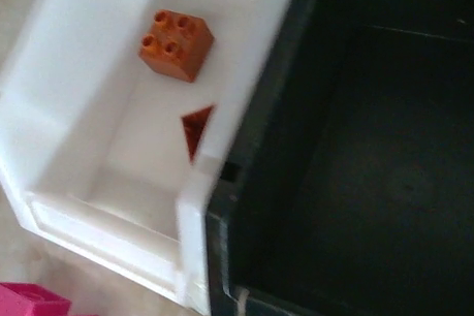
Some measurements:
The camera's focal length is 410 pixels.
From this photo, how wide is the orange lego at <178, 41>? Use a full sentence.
The physical width of the orange lego at <178, 41> comes out to 35 millimetres.

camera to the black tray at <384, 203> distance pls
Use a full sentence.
The camera is separated from the black tray at <384, 203> by 193 millimetres.

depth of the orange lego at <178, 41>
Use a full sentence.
The distance between the lens and the orange lego at <178, 41> is 225 millimetres.

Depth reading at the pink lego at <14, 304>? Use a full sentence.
From the viewpoint of this photo, the pink lego at <14, 304> is 213 millimetres away.

